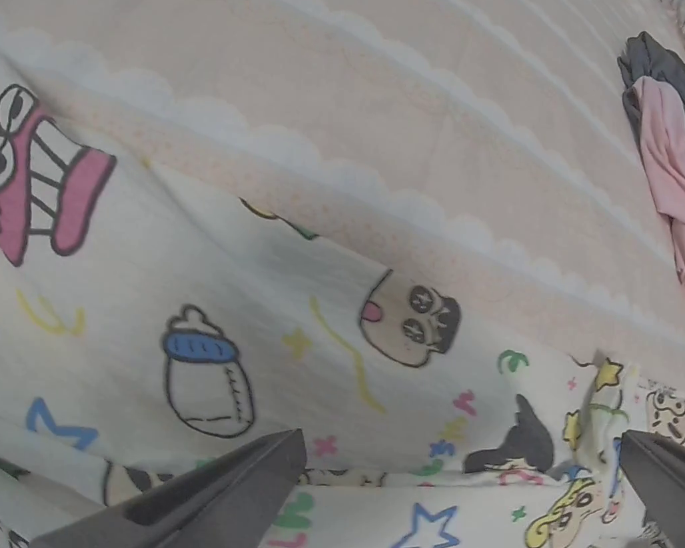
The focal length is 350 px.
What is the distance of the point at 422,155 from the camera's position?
14.6 centimetres

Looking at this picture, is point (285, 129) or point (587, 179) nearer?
point (285, 129)

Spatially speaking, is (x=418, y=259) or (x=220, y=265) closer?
(x=220, y=265)

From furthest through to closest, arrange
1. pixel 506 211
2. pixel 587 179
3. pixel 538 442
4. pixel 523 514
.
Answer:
pixel 587 179, pixel 506 211, pixel 538 442, pixel 523 514

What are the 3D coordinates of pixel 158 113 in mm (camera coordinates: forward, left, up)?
(113, 66, 53)

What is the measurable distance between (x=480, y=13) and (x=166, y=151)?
20.6 centimetres

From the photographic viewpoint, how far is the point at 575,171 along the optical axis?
19.1 cm

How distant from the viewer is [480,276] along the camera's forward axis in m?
0.147

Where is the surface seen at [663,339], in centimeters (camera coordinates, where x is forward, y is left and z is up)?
(21.0, -27.1, -6.0)

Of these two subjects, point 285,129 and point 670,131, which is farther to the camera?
point 670,131

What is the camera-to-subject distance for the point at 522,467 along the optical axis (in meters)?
0.122

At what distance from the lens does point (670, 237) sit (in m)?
0.248

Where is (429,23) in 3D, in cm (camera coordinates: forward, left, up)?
(16.3, -3.9, 14.0)

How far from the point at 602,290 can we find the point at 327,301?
183 mm

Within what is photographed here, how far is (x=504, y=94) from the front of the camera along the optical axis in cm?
17.5

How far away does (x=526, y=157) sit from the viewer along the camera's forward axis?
0.172 metres

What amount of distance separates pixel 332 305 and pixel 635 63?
1.448 feet

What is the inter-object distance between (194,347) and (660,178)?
15.18 inches

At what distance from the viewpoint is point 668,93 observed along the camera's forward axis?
22.0 cm

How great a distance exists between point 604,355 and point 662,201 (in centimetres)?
19.9

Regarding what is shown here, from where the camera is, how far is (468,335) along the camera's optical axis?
0.134 meters

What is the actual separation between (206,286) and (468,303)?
0.335 feet

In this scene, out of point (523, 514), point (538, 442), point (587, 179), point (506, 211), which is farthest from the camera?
point (587, 179)
